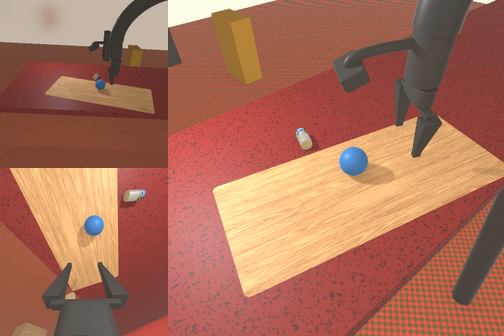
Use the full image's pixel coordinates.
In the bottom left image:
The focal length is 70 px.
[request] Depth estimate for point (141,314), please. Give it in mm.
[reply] 644 mm
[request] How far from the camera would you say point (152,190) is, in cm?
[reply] 21.8 cm
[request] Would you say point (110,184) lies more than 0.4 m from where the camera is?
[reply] no
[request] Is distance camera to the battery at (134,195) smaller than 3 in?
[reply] no
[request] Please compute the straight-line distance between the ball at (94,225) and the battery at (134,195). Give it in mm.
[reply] 145 mm
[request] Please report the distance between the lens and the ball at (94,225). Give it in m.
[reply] 0.177 m
